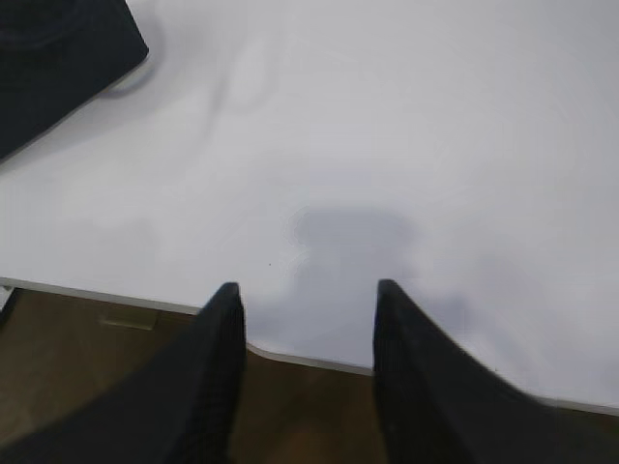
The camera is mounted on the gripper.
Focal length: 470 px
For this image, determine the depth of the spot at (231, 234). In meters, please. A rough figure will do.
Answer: 0.39
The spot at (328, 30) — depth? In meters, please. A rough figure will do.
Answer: 0.54
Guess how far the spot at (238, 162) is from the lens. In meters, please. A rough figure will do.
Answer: 0.43
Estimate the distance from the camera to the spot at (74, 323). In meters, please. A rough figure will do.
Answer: 1.07
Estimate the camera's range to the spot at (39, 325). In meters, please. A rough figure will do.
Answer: 1.06
